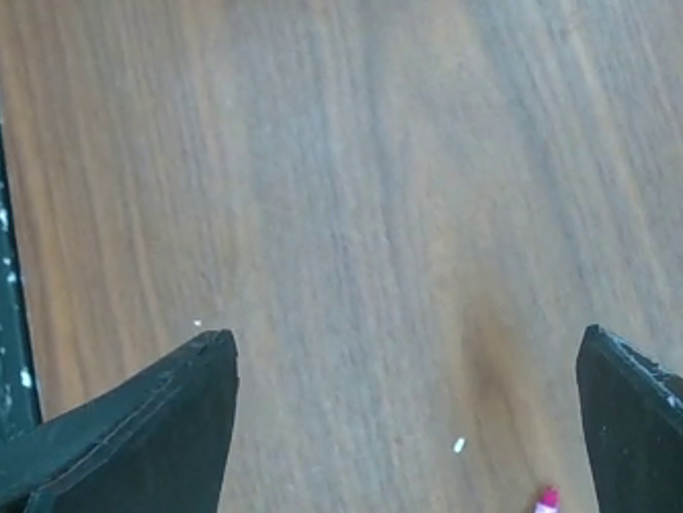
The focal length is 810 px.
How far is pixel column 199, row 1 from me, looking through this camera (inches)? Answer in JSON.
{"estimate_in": 13.1}
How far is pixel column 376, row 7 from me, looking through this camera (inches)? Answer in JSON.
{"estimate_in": 12.5}
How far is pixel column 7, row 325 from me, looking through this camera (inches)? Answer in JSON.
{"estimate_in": 13.2}
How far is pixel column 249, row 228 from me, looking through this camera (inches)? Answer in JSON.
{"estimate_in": 12.6}
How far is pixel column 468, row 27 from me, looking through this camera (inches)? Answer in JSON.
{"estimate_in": 12.1}
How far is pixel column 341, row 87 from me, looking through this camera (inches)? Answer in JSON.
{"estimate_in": 12.5}
